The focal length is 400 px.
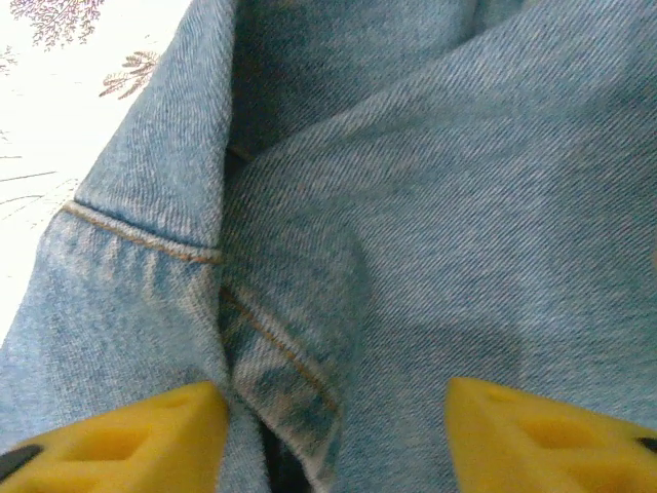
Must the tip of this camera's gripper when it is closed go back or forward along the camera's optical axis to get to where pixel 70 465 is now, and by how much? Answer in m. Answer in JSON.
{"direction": "back", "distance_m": 0.035}

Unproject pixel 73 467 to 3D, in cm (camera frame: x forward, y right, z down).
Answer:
(5.8, -3.8, 3.2)

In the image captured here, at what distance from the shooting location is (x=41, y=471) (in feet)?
0.187

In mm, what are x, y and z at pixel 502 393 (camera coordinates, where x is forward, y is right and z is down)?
(79, 34, 29)

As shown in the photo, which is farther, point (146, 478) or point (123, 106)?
point (123, 106)

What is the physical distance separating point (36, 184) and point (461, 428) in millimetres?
201

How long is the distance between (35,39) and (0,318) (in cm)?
13.2

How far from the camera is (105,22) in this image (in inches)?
7.09

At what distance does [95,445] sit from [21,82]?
0.198 metres

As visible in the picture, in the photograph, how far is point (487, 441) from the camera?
6.7 cm

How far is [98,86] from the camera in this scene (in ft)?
0.583

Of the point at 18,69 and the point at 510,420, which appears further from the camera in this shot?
the point at 18,69

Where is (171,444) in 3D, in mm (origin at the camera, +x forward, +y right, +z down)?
(64, -26, 32)

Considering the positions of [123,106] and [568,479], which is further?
[123,106]

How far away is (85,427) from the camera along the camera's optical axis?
6.9 centimetres

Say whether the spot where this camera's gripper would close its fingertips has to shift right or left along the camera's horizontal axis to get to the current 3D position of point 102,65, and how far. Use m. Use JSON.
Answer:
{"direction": "left", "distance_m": 0.104}

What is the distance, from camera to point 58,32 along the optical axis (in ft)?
0.610

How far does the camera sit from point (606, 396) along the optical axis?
0.115 m

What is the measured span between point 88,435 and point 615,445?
8.4 centimetres

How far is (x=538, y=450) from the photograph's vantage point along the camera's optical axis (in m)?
0.061

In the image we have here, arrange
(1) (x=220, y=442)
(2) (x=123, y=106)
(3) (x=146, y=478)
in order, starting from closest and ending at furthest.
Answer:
(3) (x=146, y=478) < (1) (x=220, y=442) < (2) (x=123, y=106)

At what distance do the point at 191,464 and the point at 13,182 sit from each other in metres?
0.183

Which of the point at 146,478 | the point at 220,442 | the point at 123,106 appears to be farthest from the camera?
the point at 123,106

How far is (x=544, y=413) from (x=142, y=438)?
7.2 centimetres

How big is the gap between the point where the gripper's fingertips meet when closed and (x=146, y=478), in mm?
47

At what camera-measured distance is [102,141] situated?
0.174m

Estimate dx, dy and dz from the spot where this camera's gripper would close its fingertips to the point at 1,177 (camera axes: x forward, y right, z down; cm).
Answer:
(9.3, -15.7, -6.8)
